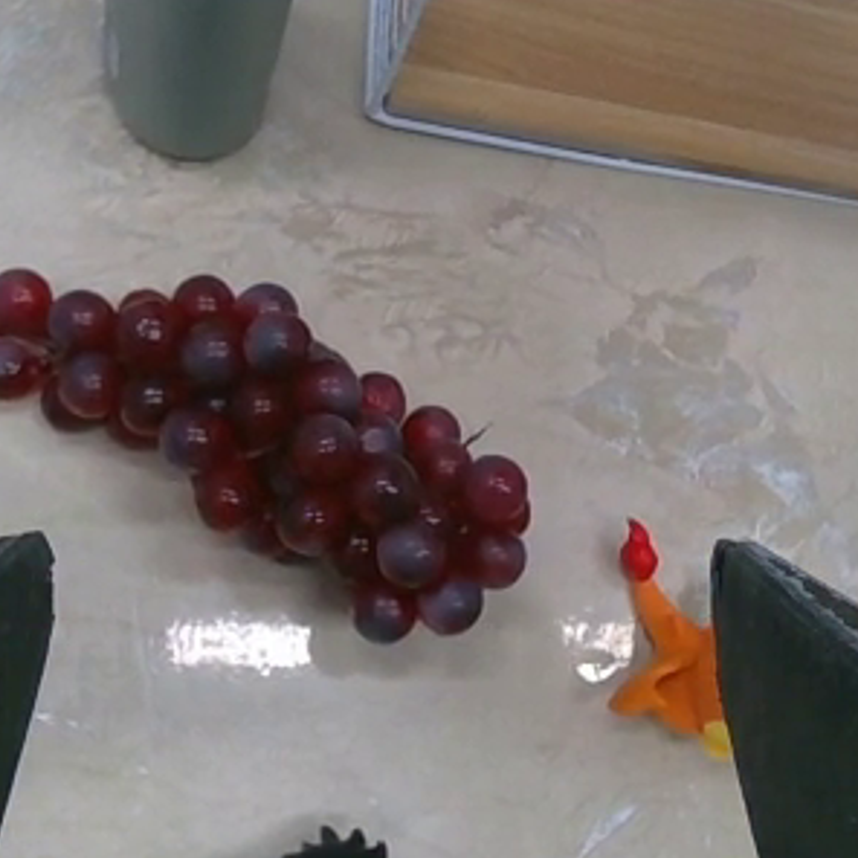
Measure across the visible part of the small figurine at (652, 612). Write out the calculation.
Real size ≈ 7.1 cm
Opposite edges: (638, 521), (671, 728)
Size in pixels = sqrt((671 - 638)^2 + (728 - 521)^2) = 210 px
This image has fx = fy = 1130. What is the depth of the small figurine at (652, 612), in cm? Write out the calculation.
Distance = focal length * real size / size in pixels = 1130 * 7.1 / 210 = 38.2 cm
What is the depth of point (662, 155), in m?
0.465
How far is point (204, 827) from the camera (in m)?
0.342
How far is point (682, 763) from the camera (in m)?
0.392
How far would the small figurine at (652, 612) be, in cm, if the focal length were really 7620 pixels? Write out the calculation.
Distance = focal length * real size / size in pixels = 7620 * 7.1 / 210 = 257.6 cm
